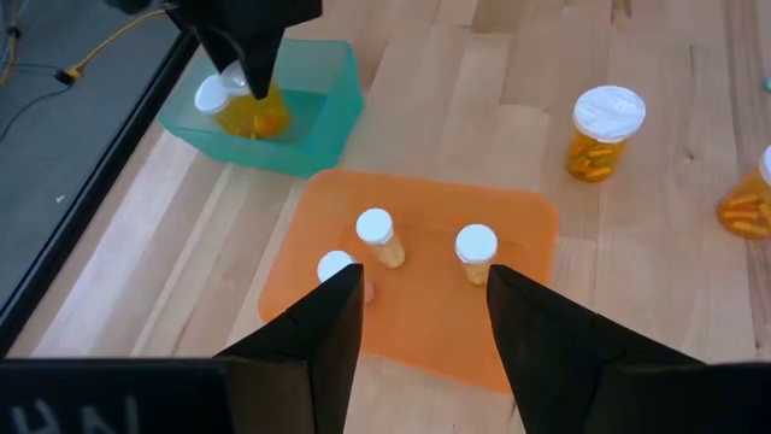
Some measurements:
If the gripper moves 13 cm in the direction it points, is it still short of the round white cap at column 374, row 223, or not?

Yes

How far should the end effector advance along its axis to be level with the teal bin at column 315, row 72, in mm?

Around 357 mm forward.

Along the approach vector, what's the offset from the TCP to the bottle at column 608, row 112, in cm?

The bottle at column 608, row 112 is 19 cm ahead.

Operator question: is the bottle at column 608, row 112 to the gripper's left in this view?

No

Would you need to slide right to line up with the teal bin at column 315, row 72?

No

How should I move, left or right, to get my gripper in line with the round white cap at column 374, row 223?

Hmm, left.

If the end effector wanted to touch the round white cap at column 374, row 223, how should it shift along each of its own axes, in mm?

You'd move 21 mm left, 42 mm down and 168 mm forward.

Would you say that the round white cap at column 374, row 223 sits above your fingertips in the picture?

Yes.

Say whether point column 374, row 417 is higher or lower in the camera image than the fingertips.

Point column 374, row 417 is lower in the camera image.

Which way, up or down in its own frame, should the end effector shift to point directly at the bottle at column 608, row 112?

In the gripper's own frame, pointing straight at the bottle at column 608, row 112 requires the gripper to move up.

